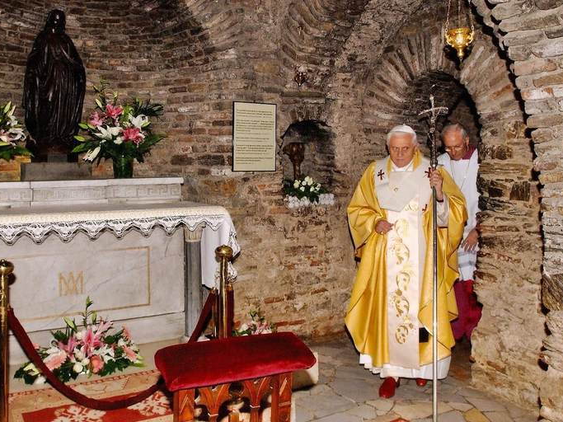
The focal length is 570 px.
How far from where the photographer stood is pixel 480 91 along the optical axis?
539 cm

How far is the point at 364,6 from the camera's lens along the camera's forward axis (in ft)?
20.3

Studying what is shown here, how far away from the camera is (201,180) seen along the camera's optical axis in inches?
248

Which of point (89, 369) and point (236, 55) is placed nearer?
point (89, 369)

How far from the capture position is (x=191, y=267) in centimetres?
576

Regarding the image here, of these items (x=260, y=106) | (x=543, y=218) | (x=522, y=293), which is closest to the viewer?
(x=543, y=218)

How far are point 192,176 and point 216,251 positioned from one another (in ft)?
6.94

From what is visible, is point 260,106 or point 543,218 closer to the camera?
point 543,218

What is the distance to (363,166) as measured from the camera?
23.3 ft

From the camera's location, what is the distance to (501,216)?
17.1 ft

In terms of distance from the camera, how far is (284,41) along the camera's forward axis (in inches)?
245

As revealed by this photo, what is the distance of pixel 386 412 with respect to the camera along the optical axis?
484 centimetres

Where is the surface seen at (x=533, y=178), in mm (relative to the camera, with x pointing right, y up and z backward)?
(2180, 281, -4986)

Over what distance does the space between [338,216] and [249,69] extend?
2123 millimetres

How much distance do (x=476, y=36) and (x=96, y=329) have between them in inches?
177

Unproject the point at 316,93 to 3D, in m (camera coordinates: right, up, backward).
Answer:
(0.41, 1.38, -6.71)

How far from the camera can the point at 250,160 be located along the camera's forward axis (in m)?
6.19

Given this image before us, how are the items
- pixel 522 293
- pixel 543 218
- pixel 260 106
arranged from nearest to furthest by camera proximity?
1. pixel 543 218
2. pixel 522 293
3. pixel 260 106

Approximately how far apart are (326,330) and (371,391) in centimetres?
175

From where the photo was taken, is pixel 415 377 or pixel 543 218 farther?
pixel 415 377

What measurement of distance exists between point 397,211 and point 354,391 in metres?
1.71

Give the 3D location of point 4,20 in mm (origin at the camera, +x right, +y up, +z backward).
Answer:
(-3009, 2073, -6161)

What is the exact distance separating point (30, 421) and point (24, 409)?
238 millimetres
